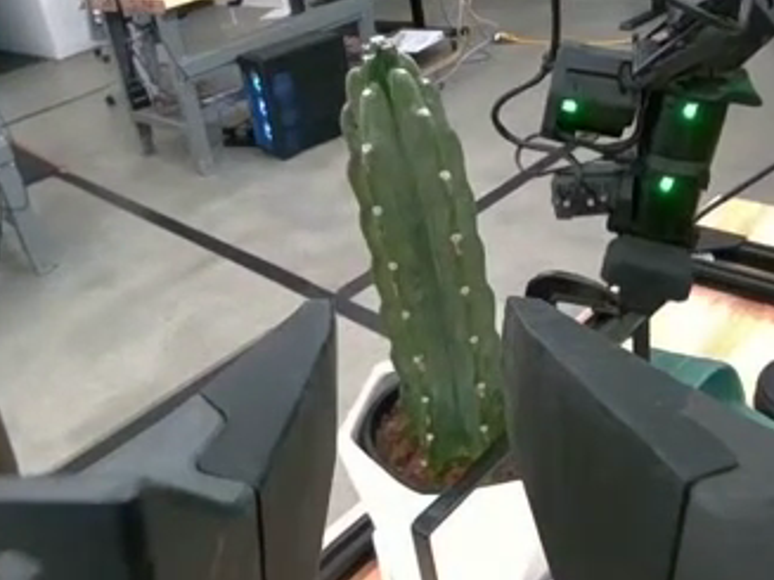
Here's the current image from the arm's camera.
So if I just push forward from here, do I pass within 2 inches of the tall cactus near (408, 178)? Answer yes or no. No
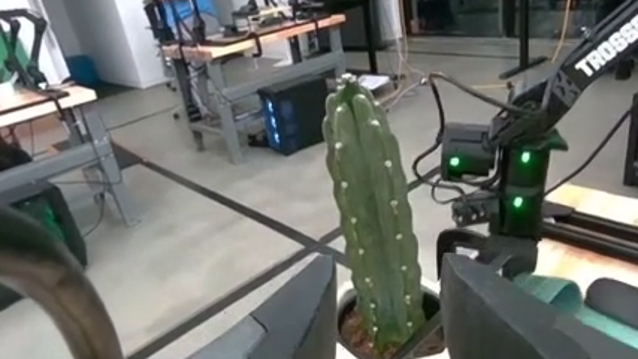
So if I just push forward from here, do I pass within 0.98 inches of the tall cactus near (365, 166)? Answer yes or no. No
